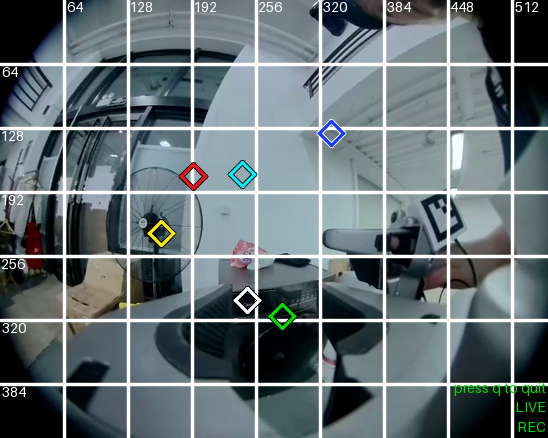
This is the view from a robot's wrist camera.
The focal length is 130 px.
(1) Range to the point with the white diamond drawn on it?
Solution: 41.1 cm.
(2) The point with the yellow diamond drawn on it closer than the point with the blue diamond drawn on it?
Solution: yes
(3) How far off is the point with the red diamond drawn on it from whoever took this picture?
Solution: Roughly 102.4 cm from the viewpoint.
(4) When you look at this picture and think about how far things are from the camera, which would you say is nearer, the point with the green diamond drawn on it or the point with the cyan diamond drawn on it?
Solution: The point with the green diamond drawn on it, it seems.
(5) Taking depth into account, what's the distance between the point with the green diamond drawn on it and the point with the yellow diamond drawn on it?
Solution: Best guess: 95.6 cm.
